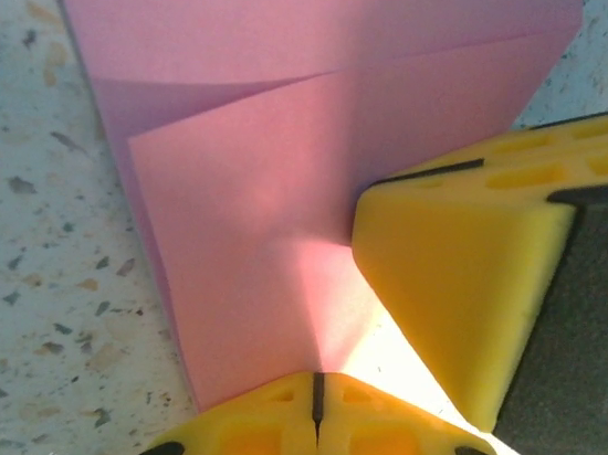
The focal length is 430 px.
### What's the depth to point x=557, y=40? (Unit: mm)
Estimated at 97 mm.

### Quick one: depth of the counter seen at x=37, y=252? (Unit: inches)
Maybe 2.2 in.

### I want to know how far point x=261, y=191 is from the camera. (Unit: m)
0.070 m or so.

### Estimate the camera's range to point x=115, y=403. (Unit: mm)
Roughly 70 mm from the viewpoint.

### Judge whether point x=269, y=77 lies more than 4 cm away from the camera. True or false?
True.

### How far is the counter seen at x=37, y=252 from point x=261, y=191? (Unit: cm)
It's about 3.2 cm.

